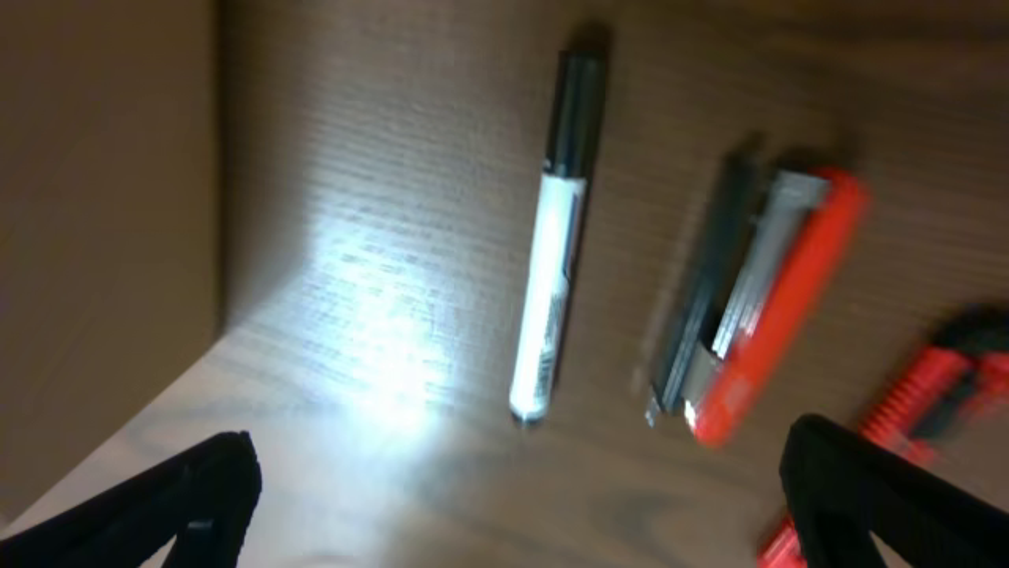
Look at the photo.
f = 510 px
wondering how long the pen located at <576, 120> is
13.8 centimeters.
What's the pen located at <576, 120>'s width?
1.6 centimeters.
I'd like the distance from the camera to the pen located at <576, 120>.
16.0 centimeters.
